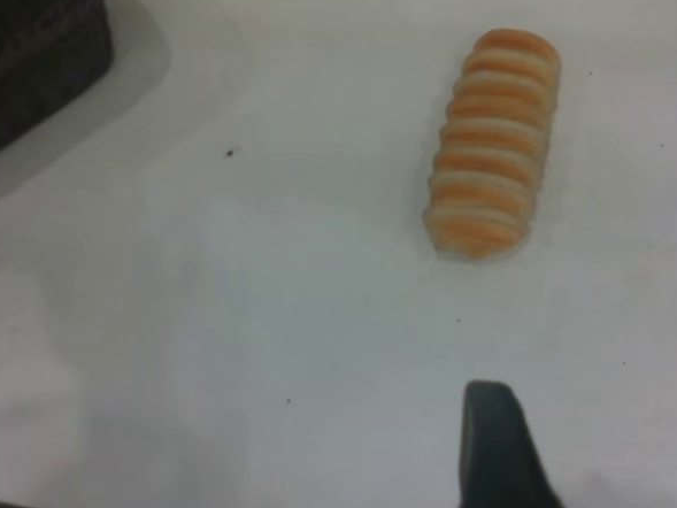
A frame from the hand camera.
[request] If you stretched a string from pixel (127, 147) straight to pixel (190, 385), how long would it be, in centimetres?
[reply] ~17.7 cm
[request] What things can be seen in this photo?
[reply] A ridged orange-brown item that looks like bread, a pale surface, a dark object in the top left corner, and a dark gripper finger at the bottom edge.
[request] Give the depth of the point at (35, 58) relative to the camera. Use centimetres.
[reply] ~44.5 cm
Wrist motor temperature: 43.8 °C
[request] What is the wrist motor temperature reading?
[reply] 43.8 °C
[request] which is nearer, the bread at (491, 143) or pixel (12, 258)
[reply] the bread at (491, 143)
[request] distance between the bread at (491, 143) and the point at (35, 58), in centimetres?
[reply] ~28.8 cm
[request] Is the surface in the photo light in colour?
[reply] Yes, it's pale.
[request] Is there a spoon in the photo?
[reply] No, there is no spoon in view.
